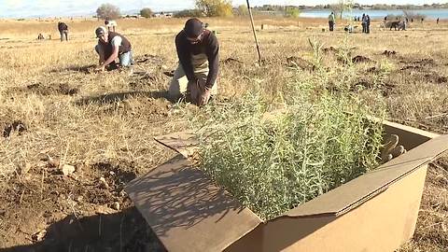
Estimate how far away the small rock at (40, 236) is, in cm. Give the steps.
Edges: (31, 239), (46, 232)
True span ≈ 10.6 cm
Span in pixels = √((46 - 31)² + (239 - 232)²) = 17 px
Focal length ≈ 420 px
Distance = focal length · true span / span in pixels = 420 · 10.6 / 17 = 261.9 cm
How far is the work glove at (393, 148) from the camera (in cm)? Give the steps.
Edges: (381, 162), (406, 149)
True span ≈ 15.2 cm
Span in pixels = √((406 - 381)² + (162 - 149)²) = 28 px
Distance = focal length · true span / span in pixels = 420 · 15.2 / 28 = 228.0 cm
